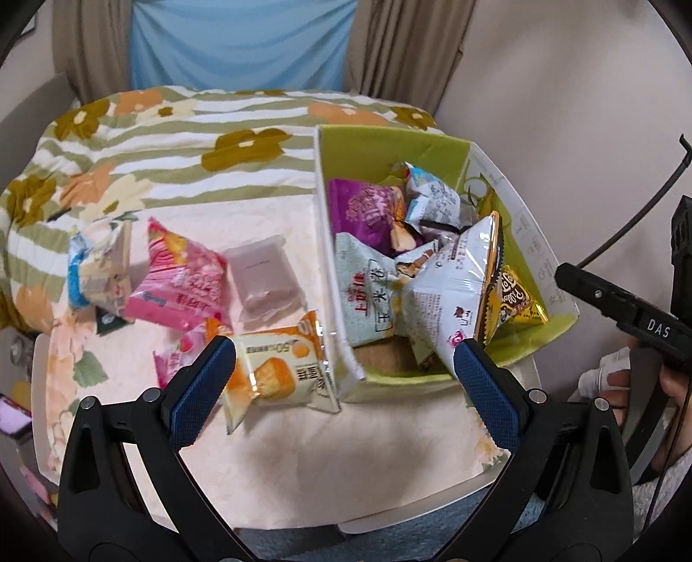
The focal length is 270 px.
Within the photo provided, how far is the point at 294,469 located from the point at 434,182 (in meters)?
0.396

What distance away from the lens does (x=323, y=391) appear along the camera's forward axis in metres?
0.227

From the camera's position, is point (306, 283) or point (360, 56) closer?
point (306, 283)

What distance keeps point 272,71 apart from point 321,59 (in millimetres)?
268

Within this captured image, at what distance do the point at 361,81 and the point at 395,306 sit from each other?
1372mm

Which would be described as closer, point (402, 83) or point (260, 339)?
point (260, 339)

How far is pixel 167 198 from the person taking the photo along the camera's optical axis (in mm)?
613

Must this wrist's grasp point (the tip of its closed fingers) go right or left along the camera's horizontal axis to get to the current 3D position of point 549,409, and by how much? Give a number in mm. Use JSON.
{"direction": "right", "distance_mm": 63}

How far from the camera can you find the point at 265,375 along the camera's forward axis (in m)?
0.203

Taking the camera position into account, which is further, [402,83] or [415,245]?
[402,83]

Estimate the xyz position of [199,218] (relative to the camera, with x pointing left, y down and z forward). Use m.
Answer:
(0.227, -0.072, 0.362)

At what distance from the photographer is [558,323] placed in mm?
213

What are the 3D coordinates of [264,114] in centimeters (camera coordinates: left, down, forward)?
(30.7, -56.9, 85.7)

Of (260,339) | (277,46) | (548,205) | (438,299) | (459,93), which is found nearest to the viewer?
(438,299)

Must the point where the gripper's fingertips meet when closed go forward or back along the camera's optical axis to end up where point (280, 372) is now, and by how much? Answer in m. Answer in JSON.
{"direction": "forward", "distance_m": 0.079}

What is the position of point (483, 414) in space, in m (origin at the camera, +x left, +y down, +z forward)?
(-0.051, 0.055, 0.077)

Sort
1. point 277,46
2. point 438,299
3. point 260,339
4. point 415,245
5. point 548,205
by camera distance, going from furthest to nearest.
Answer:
point 277,46 > point 548,205 > point 415,245 > point 260,339 > point 438,299

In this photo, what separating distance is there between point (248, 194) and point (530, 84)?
1.150m

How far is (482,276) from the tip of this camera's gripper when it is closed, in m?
0.104

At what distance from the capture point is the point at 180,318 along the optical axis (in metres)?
0.232

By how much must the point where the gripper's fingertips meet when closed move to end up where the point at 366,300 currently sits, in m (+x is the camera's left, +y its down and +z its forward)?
(-0.021, 0.003, 0.149)

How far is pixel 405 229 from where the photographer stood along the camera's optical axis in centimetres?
31.5

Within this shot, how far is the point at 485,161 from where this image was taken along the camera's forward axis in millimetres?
348

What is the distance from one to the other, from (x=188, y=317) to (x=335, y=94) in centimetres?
122.8

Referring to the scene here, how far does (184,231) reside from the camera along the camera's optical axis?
34.3 centimetres

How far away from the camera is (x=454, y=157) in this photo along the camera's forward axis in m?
0.388

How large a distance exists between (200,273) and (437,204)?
30.0 cm
